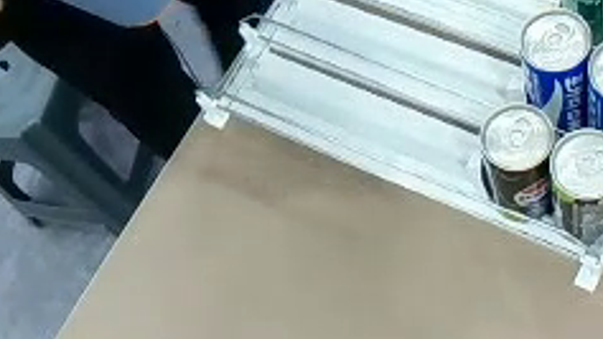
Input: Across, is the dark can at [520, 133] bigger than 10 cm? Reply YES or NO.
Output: NO
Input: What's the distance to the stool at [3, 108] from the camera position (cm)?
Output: 147.9 cm
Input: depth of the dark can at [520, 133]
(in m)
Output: 0.632 m
